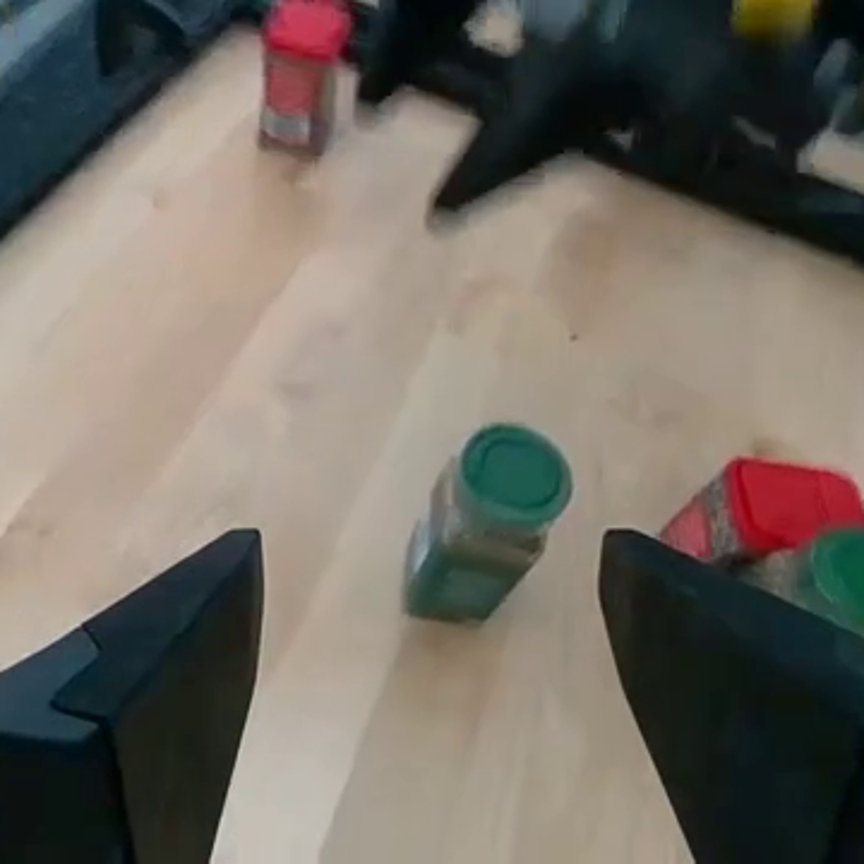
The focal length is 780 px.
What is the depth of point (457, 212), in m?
0.244
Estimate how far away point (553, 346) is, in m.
0.484
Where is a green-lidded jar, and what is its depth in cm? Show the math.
Pixel: (505, 483)
Edge pixels: (431, 502), (539, 555)
Apparent size = sqrt((539 - 431)^2 + (555 - 502)^2) = 120 px
True size ≈ 4.8 cm
Depth = focal length * true size / apparent size = 780 * 4.8 / 120 = 31.2 cm
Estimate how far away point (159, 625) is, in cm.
7.5
